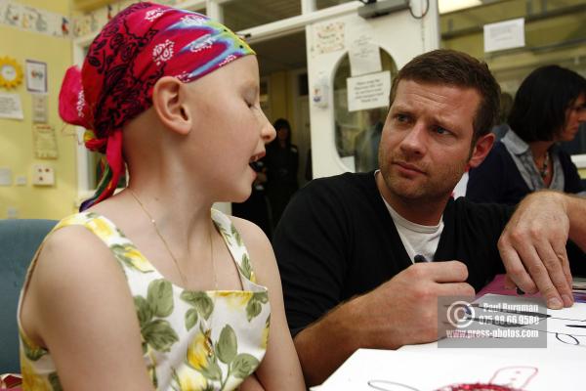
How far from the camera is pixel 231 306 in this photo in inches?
24.5

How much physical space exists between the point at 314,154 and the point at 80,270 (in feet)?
8.85

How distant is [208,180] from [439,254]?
0.65 meters

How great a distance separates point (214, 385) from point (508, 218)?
0.91m

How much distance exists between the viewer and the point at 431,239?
108cm

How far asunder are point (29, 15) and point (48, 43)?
10.5 inches

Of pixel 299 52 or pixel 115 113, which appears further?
pixel 299 52

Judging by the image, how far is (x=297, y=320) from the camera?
2.76 feet

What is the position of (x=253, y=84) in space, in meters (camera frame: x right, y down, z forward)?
(-0.05, -0.15, 0.63)

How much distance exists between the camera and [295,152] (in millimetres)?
5691

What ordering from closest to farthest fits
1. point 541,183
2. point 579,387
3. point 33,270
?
1. point 579,387
2. point 33,270
3. point 541,183

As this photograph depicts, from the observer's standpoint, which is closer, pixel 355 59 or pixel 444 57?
pixel 444 57

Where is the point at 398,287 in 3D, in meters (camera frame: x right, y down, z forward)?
(0.14, 0.12, 0.64)

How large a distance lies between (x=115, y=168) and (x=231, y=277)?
212mm

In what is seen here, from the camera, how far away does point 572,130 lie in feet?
6.66

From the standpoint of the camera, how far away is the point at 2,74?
3.88 m

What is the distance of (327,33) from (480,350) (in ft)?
9.40

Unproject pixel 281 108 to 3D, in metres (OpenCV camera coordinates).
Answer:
(-0.18, -1.36, 7.57)

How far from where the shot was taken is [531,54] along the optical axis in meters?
2.76

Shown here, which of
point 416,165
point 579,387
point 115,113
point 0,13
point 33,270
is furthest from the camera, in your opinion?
point 0,13

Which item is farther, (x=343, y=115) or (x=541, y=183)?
(x=343, y=115)

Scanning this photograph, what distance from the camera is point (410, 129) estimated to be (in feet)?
3.57

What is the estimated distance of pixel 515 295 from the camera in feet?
2.51
